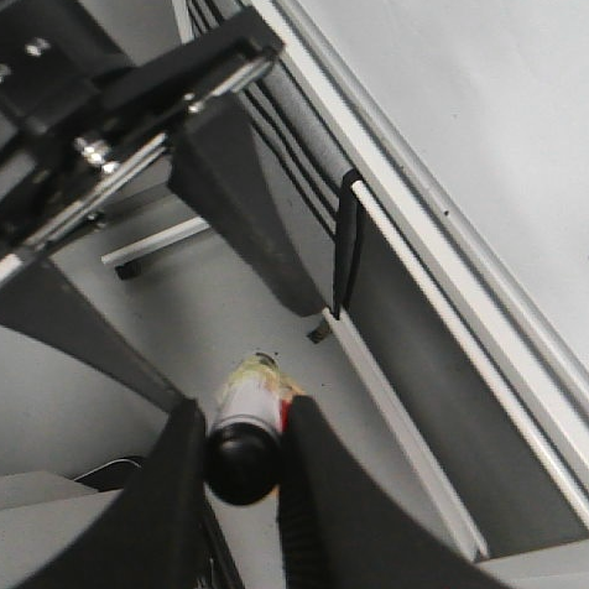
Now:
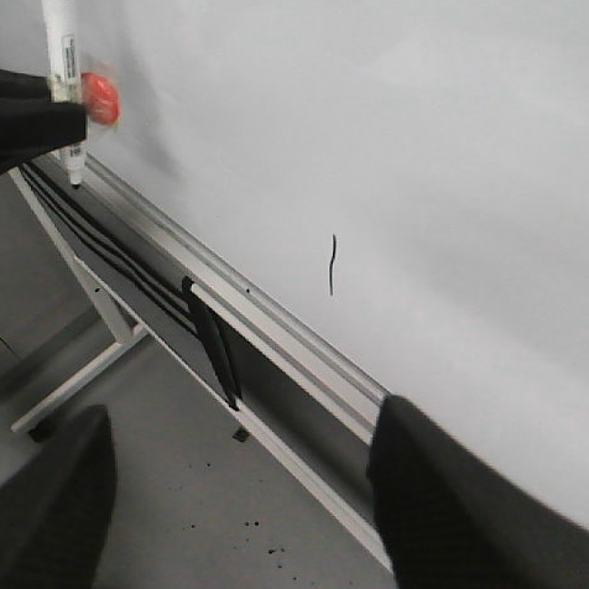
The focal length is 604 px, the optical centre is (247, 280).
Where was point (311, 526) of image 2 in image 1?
[359, 442]
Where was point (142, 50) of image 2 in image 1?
out of view
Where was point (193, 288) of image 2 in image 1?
[355, 186]
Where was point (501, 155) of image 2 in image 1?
out of view
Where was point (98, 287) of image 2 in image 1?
hidden
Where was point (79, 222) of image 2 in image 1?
hidden
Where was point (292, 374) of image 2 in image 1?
[444, 314]
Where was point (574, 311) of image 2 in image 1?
out of view
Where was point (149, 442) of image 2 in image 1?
[224, 313]
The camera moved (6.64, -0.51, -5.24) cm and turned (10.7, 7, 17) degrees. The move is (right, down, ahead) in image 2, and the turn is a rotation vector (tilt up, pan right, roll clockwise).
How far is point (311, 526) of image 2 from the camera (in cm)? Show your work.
In image 1: (359, 442)
Lens distortion: small
With the camera's turn undone = (359, 442) rotated by (-10.7, -7, -17) degrees = (351, 532)
Shift in x = 351 - 311 = 40 px
Pixels from centre = 351 - 247 = 104 px
Depth = (focal length * move right - pixels from centre * move ahead) / shift = (604 * 6.64 - 104 * (-5.24)) / 40 = (4010.56 - (-544.96)) / 40 = 4555.52 / 40 = 113.9 cm
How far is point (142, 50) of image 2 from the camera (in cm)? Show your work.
In image 1: out of view, so can't triangulate
Estimated depth: about 31.7 cm
